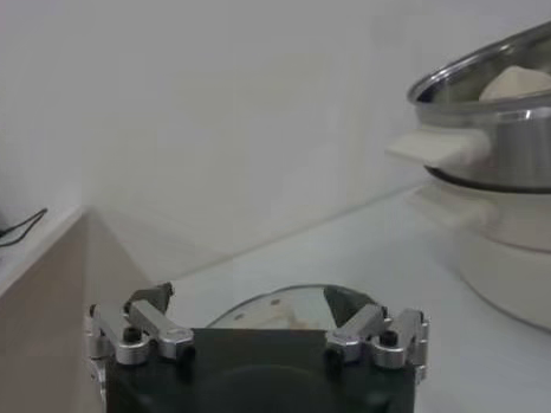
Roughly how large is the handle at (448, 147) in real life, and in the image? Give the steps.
Actual size ~ 7.9 cm
Edge pixels: (392, 145), (488, 150)
Size in the image = sqrt((488 - 392)**2 + (150 - 145)**2) = 96 px
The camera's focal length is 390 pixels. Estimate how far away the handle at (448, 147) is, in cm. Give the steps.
Distance from the camera = focal length * actual size / size in the image = 390 * 7.9 / 96 = 32.1 cm
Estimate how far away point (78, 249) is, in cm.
72.6
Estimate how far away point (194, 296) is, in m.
0.650
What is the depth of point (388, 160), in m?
0.685
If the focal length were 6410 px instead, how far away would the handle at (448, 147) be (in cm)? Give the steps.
Distance from the camera = focal length * actual size / size in the image = 6410 * 7.9 / 96 = 527.5 cm
